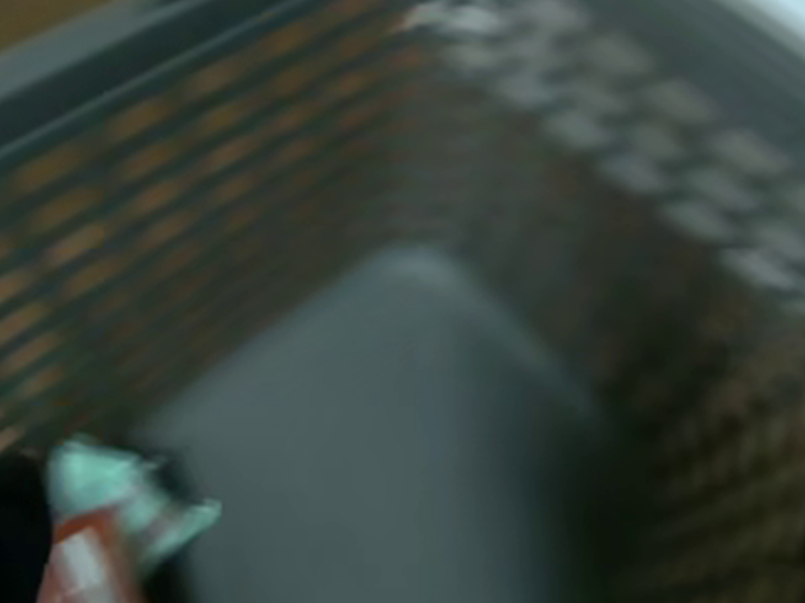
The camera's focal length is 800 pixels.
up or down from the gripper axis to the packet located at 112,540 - Down.
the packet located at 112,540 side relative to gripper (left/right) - Left.
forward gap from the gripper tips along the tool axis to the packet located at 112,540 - 19.1 centimeters.
